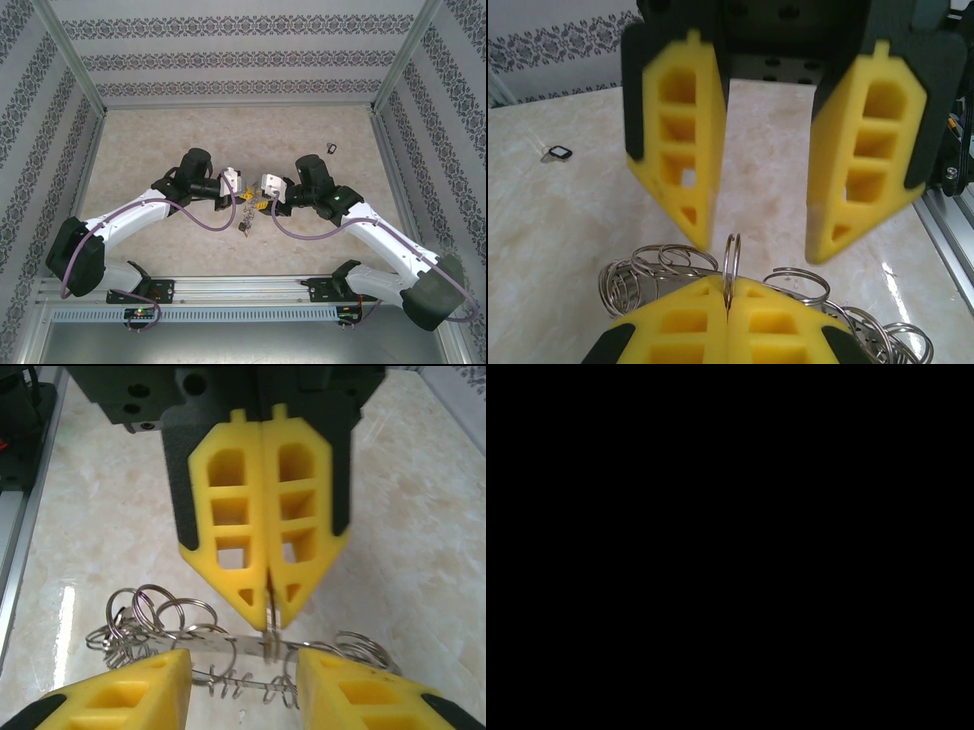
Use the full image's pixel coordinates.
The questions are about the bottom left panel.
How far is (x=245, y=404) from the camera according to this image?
79 millimetres

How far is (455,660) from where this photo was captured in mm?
319

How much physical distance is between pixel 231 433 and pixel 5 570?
0.316m

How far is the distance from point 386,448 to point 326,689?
0.529 m

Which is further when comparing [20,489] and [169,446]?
[20,489]

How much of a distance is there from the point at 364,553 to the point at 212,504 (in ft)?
1.093

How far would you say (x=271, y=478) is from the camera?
0.083 m

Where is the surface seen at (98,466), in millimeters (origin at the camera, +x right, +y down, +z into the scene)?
(-182, -107, 375)

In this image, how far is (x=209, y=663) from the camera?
0.276m

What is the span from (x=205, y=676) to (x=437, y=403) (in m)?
0.699

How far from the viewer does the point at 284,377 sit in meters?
0.077

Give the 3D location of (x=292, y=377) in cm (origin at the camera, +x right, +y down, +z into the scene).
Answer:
(1.3, -4.5, 7.7)

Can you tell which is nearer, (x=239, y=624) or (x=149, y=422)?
(x=149, y=422)

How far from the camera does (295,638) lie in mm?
303

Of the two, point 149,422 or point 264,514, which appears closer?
point 264,514

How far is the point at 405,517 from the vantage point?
1.380ft

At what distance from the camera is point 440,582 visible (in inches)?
14.59

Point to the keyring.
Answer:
(228,643)
